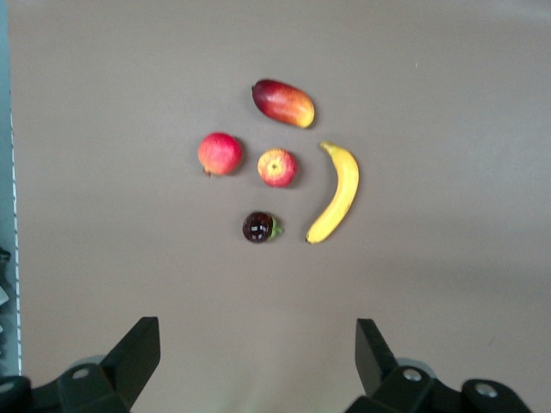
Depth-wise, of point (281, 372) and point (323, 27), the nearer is point (323, 27).
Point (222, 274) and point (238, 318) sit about 9.9 cm from each other.
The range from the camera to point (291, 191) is 65.1 cm.
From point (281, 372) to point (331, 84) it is 58.6 cm.
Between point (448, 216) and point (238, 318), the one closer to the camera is point (448, 216).
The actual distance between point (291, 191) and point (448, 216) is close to 29.4 cm.
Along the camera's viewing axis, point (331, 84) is 61.5 cm out.
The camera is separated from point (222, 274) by 69.6 cm.
